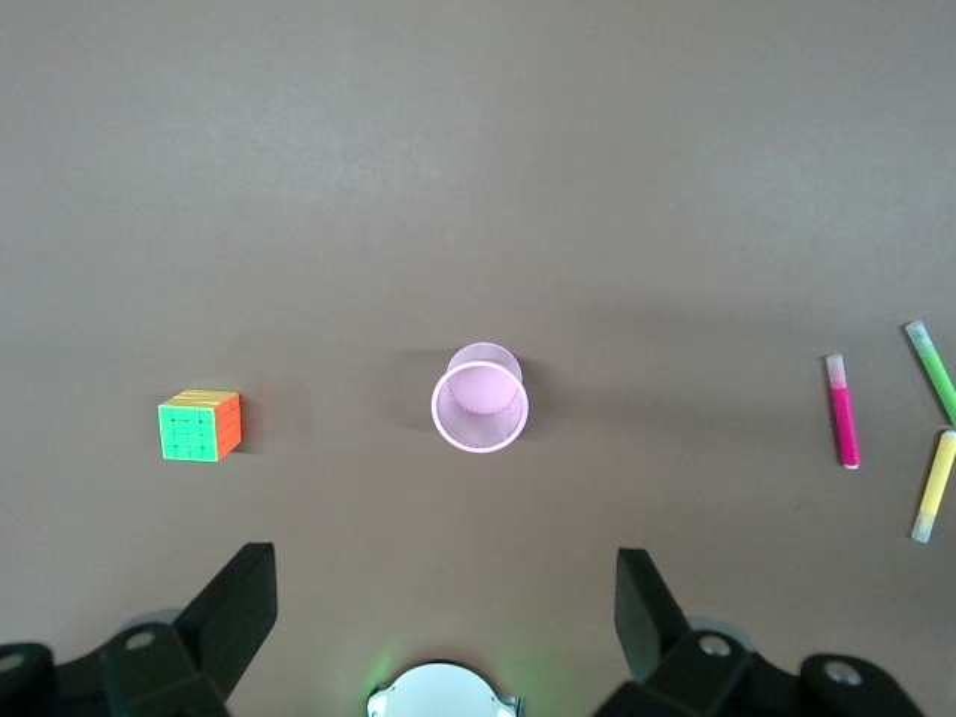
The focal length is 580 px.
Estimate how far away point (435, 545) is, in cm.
68.5
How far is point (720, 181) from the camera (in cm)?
57.5
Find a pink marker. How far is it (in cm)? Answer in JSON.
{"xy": [834, 362], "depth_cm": 60.9}
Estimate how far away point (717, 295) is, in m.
0.602
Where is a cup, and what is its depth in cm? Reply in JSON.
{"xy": [480, 399], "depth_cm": 63.2}
